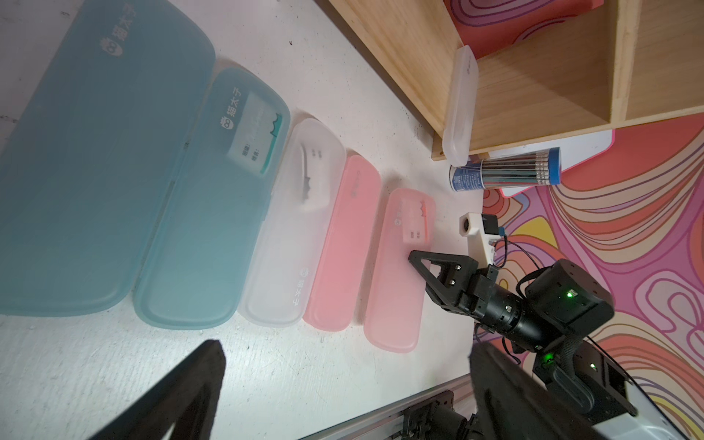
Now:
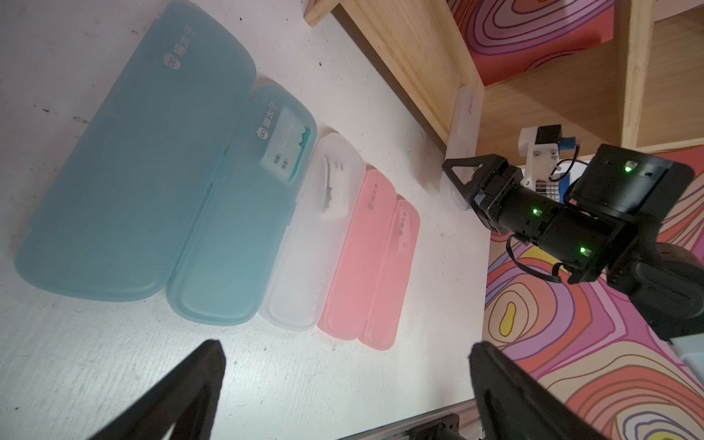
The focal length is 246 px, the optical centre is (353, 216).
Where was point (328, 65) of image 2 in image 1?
[300, 44]
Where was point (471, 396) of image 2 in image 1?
[466, 373]
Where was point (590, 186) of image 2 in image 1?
moved
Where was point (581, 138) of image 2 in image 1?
[570, 111]
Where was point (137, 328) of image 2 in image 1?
[103, 340]
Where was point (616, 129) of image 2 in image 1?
[605, 101]
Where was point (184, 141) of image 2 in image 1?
[136, 137]
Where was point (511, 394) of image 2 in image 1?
on the gripper
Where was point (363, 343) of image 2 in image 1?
[354, 332]
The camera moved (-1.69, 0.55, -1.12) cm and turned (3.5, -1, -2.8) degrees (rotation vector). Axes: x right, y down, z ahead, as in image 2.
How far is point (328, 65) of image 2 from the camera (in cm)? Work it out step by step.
Same point in image 1: (300, 44)
Lens distortion: small, but non-square pixels can throw off triangulation
Depth by eye ≈ 31.5 cm
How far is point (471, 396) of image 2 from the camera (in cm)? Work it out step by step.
Same point in image 1: (466, 373)
Lens distortion: small, but non-square pixels can throw off triangulation
Depth by eye ≈ 61.7 cm
